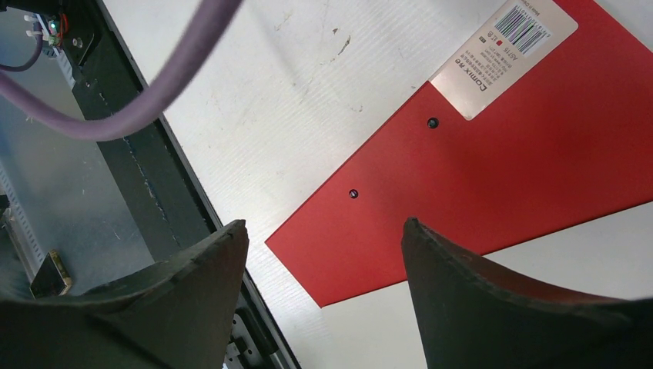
**Checking alignment with the red cover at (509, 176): does the arm go left or right?**
right

**Suppose you drive the end effector forward by 13 cm. Would you still come up short of the red cover? (Y/N)**
N

